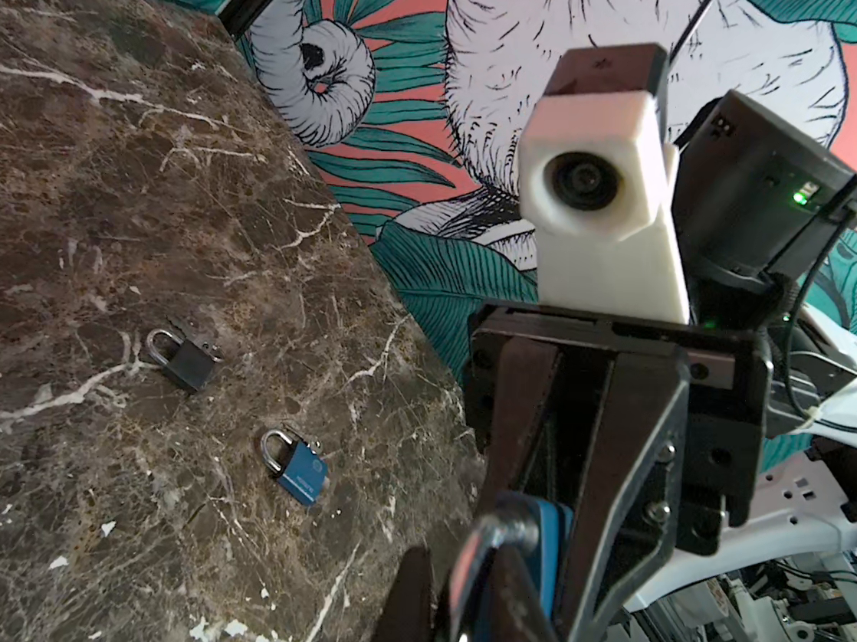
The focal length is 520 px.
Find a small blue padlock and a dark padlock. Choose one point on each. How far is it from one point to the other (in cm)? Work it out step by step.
Small blue padlock: at (299, 474), depth ≈ 41.5 cm
Dark padlock: at (192, 362), depth ≈ 38.8 cm
Offset across the image ≈ 11.4 cm
Depth offset = 41.5 - 38.8 = 2.7 cm
Total distance = √(offset across the image² + depth offset²) = √(11.4² + 2.7²) = 11.7 cm
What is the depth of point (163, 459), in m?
0.346
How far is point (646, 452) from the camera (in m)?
0.137
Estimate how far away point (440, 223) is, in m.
0.775
